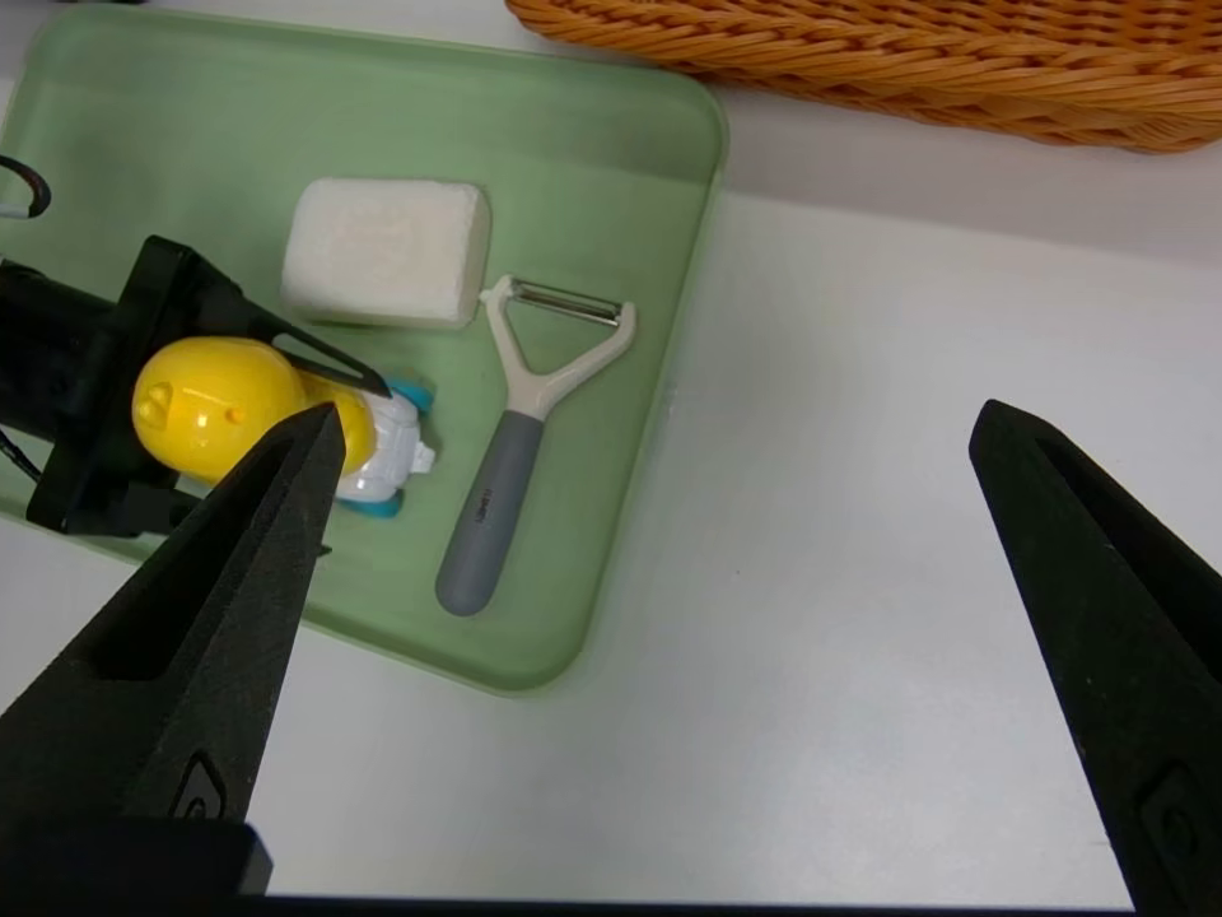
Q1. Rotate this image 180 degrees: would the yellow duck toy then appear higher than the white block at (386,252)?
A1. yes

Q2. If the photo were a map with north at the top, would the white block at (386,252) be north of the yellow duck toy?
A2. yes

Q3. If the robot exchanged the positions of the grey-handled peeler and the yellow duck toy, would the grey-handled peeler appear on the right or left of the yellow duck toy?
A3. left

Q4. If the grey-handled peeler were shoved sideways into the yellow duck toy, which side of the grey-handled peeler would take the hit, left or right, as the camera sees it?
A4. left

Q5. From which side should air be blown at the white block at (386,252) to move it toward the photo's middle, right or left?
A5. left

